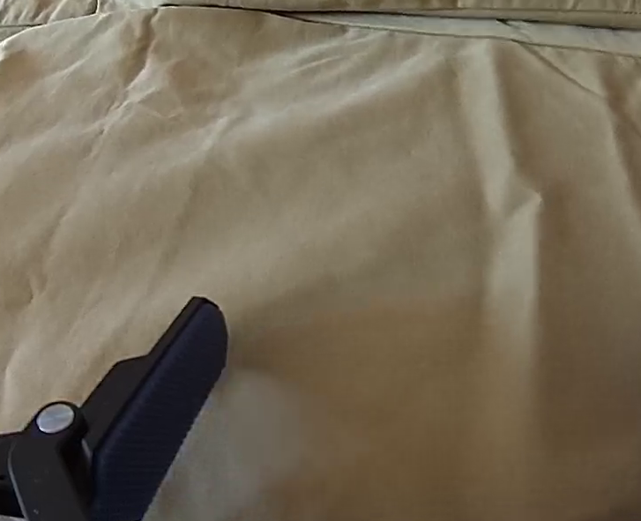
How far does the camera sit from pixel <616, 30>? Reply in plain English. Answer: Close to 204 mm.
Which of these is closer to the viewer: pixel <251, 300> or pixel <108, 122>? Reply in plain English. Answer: Pretty sure it's pixel <251, 300>.
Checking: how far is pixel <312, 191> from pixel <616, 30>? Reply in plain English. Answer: Straight line: 166 mm.
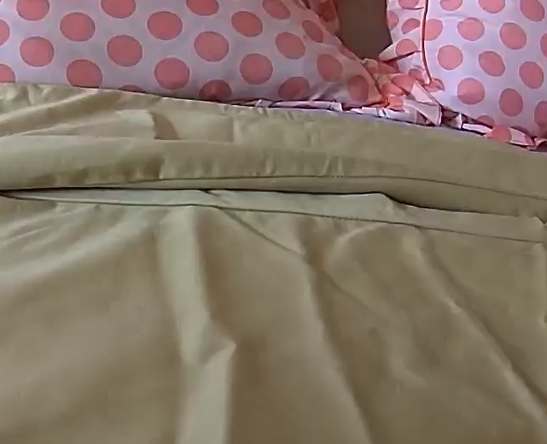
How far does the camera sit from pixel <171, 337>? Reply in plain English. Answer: Close to 151 mm.
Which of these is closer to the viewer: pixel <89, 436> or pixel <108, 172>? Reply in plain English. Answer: Pretty sure it's pixel <89, 436>.
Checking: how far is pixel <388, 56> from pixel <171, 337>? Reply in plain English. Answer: Straight line: 479 mm.
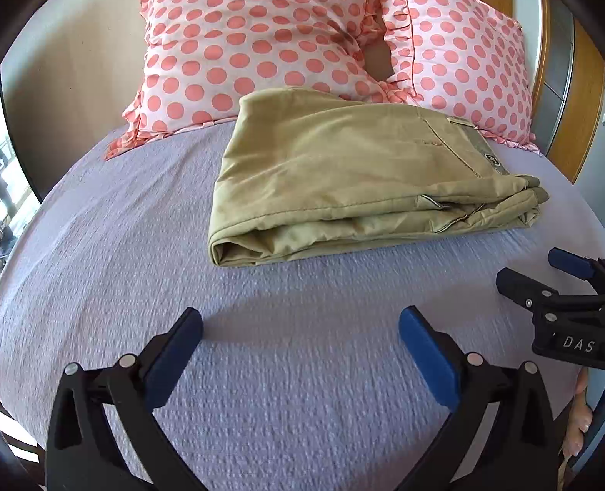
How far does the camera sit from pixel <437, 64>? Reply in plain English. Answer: Close to 271 mm.
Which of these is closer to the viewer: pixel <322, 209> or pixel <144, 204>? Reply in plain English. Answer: Pretty sure it's pixel <322, 209>.
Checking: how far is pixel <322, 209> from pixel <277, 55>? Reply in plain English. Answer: Straight line: 294 mm.
